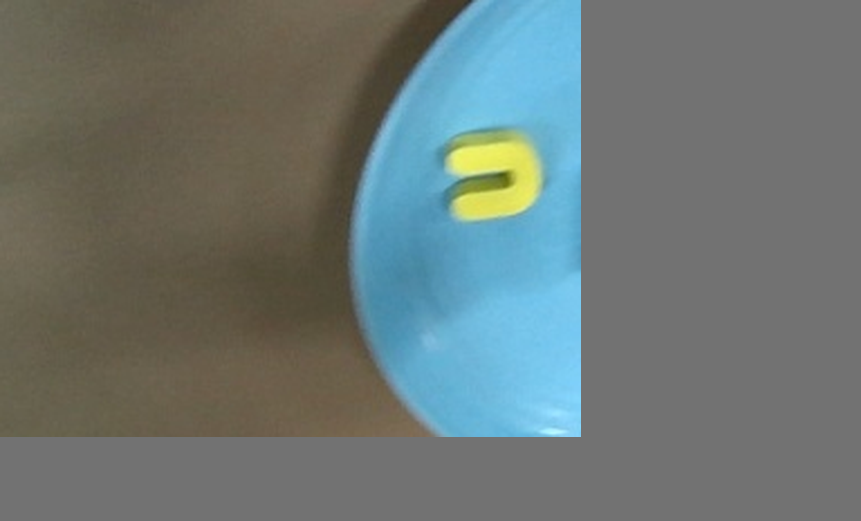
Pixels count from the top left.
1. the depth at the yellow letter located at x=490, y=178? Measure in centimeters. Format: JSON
{"value_cm": 23.4}
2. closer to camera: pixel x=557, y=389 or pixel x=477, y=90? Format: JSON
{"value": "pixel x=477, y=90"}
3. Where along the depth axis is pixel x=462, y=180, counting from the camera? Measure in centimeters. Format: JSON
{"value_cm": 23.5}
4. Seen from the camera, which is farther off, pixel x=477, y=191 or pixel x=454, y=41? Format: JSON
{"value": "pixel x=477, y=191"}
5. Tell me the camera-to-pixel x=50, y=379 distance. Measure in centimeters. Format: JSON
{"value_cm": 29.4}
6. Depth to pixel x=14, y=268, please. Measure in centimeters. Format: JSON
{"value_cm": 27.0}
